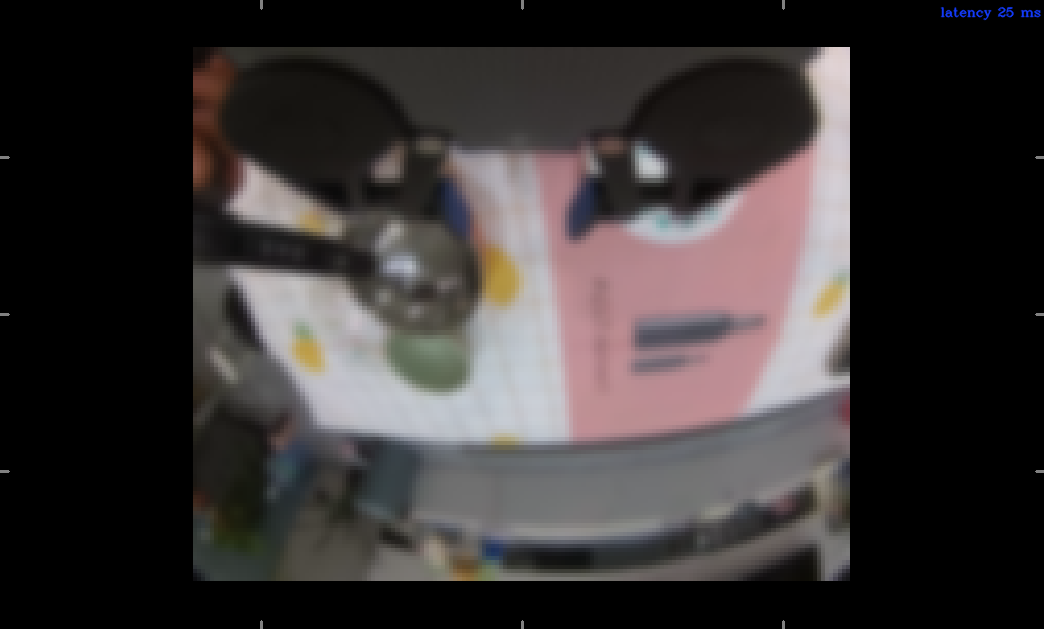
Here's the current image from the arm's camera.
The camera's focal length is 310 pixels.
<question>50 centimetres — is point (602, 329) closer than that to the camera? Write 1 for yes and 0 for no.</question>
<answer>1</answer>
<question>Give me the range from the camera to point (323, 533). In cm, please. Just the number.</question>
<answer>124.1</answer>
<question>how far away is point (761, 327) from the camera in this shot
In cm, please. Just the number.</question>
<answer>29.8</answer>
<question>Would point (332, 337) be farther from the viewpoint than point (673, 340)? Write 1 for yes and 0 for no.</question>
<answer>1</answer>
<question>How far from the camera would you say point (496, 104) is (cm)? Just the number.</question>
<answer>4.9</answer>
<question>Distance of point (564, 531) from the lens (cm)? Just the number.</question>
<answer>111.6</answer>
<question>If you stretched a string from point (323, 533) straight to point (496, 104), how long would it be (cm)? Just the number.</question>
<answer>228.9</answer>
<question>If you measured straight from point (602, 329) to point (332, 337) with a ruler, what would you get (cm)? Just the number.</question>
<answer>36.5</answer>
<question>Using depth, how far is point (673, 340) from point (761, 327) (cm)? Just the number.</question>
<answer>13.0</answer>
